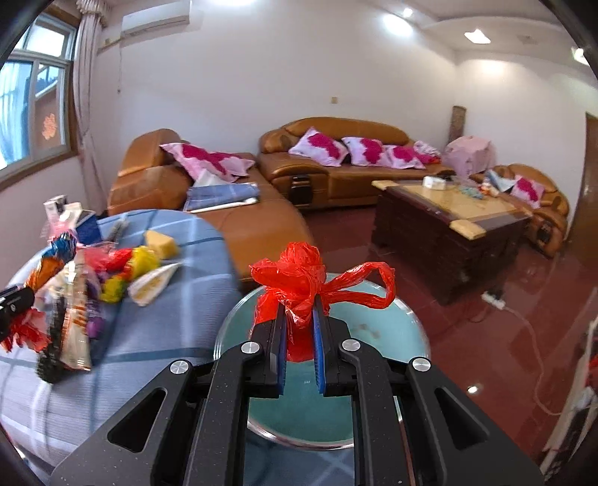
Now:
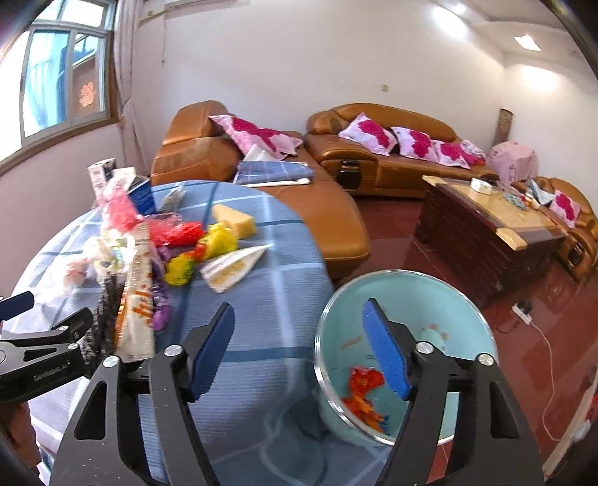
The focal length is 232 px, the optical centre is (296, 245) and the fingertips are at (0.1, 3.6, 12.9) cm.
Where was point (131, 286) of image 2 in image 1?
[72, 302]
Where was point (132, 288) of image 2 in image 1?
[72, 303]
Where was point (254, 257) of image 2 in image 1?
[168, 273]
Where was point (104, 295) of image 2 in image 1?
[55, 312]
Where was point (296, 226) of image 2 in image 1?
[215, 243]
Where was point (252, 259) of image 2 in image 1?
[167, 275]
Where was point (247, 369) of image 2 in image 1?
[148, 367]
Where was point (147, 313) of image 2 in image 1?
[83, 323]
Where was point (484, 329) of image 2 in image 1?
[416, 329]
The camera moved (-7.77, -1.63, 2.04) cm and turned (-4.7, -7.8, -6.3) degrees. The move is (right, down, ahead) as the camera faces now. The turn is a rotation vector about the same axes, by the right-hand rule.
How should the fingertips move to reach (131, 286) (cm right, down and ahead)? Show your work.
In image 1: (72, 302)
Lens distortion: too large to triangulate
Estimated depth ≈ 17.9 cm
Right of the camera ≈ -15.8 cm
Down from the camera ≈ 4.0 cm
From the fingertips = (right, down, depth) - fingertips = (-15.8, 4.0, 17.9) - (0.1, 3.6, 12.9) = (-15.9, 0.4, 5.0) cm
Between the fingers? no
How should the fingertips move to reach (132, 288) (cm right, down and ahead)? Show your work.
In image 1: (72, 303)
Lens distortion: too large to triangulate
Estimated depth ≈ 17.9 cm
Right of the camera ≈ -15.7 cm
Down from the camera ≈ 4.1 cm
From the fingertips = (right, down, depth) - fingertips = (-15.7, 4.1, 17.9) - (0.1, 3.6, 12.9) = (-15.8, 0.5, 5.0) cm
Between the fingers? no
